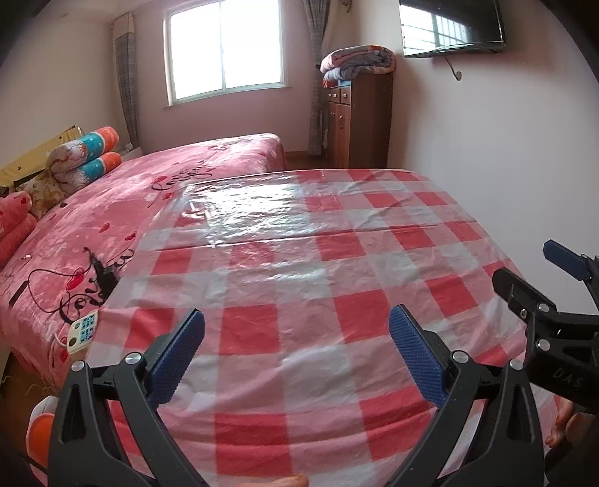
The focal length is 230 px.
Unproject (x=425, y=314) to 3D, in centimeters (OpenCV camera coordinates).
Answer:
(13.6, 7.4, 20.4)

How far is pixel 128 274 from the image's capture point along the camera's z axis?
263 mm

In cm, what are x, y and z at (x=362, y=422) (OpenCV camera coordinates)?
(5.2, 13.7, 13.1)

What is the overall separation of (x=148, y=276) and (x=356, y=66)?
156.0 cm

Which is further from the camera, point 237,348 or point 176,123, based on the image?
point 176,123

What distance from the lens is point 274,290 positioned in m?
0.244

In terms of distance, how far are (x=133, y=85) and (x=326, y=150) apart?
2602 mm

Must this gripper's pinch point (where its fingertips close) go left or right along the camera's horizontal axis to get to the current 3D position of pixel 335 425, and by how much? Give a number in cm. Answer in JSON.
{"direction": "right", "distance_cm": 3.0}

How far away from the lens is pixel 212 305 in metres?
0.229

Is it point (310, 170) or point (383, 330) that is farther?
point (310, 170)

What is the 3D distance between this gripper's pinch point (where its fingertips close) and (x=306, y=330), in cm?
8.7

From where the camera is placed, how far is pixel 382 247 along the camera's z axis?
0.957 ft

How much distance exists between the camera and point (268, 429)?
131 millimetres

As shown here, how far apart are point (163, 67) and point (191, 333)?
3162 mm

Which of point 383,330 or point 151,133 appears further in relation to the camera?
point 151,133

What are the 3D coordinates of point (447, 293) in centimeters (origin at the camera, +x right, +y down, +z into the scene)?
(17.7, 5.8, 22.2)

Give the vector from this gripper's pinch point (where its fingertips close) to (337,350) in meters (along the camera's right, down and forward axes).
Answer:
(0.037, 0.059, 0.056)

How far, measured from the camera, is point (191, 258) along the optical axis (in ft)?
0.944

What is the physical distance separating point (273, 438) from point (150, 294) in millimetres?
214

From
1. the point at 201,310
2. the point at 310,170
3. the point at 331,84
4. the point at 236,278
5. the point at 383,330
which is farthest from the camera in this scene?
the point at 331,84

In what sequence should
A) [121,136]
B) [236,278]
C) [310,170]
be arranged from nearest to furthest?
1. [236,278]
2. [310,170]
3. [121,136]

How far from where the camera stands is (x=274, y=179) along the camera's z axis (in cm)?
47.0

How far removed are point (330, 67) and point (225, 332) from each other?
1712 millimetres

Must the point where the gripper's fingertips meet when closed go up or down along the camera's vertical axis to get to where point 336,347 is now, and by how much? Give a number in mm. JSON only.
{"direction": "down", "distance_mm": 58}

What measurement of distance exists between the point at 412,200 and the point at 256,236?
0.980ft

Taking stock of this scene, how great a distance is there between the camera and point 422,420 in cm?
12.2

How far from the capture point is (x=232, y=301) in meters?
0.233
